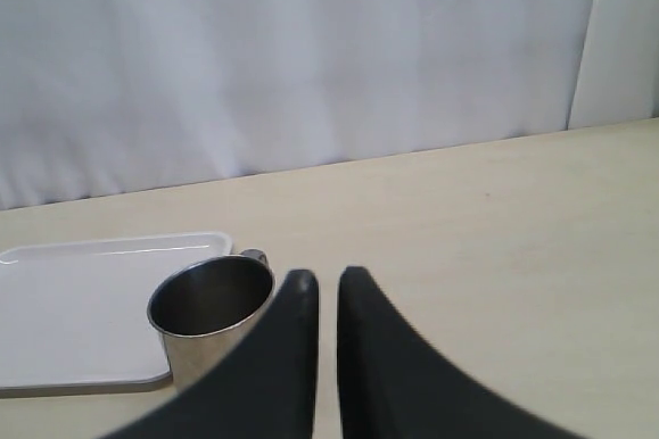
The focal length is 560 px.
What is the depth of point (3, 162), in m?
0.716
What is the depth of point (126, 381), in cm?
40.9
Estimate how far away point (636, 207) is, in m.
0.539
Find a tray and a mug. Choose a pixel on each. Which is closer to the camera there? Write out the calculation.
Tray: pixel (48, 320), depth ≈ 50.2 cm
Mug: pixel (204, 308), depth ≈ 40.8 cm
Depths: 40.8 < 50.2
Answer: mug
